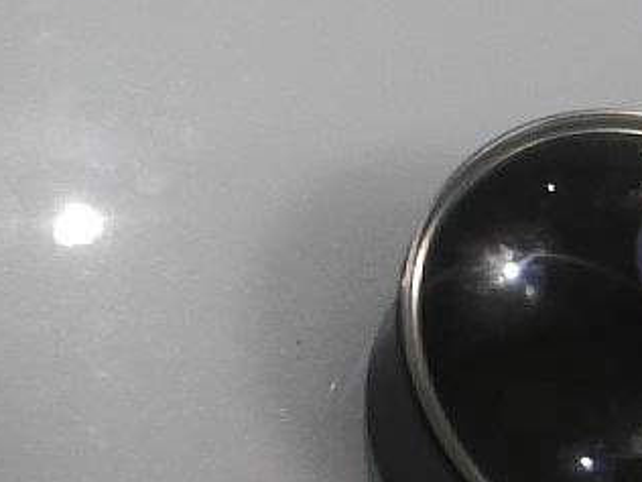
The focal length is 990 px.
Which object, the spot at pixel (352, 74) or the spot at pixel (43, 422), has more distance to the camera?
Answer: the spot at pixel (352, 74)
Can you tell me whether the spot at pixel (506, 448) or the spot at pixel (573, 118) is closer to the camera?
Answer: the spot at pixel (506, 448)
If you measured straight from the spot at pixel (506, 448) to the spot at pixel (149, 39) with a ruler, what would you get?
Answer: about 26.7cm
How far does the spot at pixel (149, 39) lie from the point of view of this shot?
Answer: about 47.2cm
